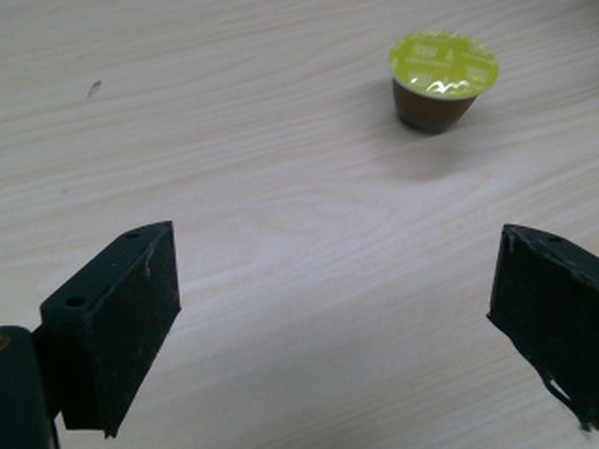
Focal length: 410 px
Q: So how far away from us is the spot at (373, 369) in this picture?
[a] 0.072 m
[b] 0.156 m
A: b
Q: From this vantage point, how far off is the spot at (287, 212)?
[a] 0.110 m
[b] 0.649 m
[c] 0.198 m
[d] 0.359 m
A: c
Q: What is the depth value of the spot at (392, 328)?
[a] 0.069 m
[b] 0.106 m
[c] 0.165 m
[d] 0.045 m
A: c
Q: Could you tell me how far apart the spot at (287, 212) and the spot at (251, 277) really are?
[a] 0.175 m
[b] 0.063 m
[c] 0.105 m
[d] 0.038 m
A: d
